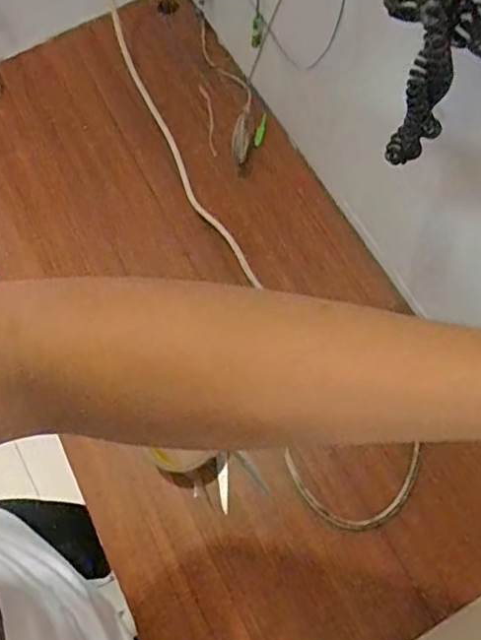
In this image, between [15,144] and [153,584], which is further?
[15,144]

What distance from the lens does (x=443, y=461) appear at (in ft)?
2.03

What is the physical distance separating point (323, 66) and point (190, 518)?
0.50 meters

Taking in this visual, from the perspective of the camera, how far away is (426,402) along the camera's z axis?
22.2cm

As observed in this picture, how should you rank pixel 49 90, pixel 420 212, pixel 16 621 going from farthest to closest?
pixel 49 90 > pixel 420 212 > pixel 16 621

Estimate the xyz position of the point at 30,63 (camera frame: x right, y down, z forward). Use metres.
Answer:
(-0.326, -0.397, 0.899)

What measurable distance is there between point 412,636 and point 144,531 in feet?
0.95

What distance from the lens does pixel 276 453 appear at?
0.64 m

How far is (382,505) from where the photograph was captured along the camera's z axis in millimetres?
623

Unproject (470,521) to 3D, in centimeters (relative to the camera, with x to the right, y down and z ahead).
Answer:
(23.4, 20.5, 60.2)

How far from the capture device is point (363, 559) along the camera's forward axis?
61.3 cm

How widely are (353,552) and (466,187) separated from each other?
38.3 centimetres

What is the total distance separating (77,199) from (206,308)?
92.8cm

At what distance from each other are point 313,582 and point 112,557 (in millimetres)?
212

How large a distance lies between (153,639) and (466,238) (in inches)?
19.97

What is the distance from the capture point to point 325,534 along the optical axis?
0.62 m

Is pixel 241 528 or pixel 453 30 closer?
pixel 453 30

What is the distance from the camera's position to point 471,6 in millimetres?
365

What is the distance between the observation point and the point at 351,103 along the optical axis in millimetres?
611

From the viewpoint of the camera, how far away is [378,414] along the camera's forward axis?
0.23m

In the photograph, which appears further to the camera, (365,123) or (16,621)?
(365,123)

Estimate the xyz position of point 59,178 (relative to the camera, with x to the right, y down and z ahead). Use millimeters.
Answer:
(-319, -250, 1032)

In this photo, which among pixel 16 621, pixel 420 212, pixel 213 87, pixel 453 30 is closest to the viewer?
pixel 16 621
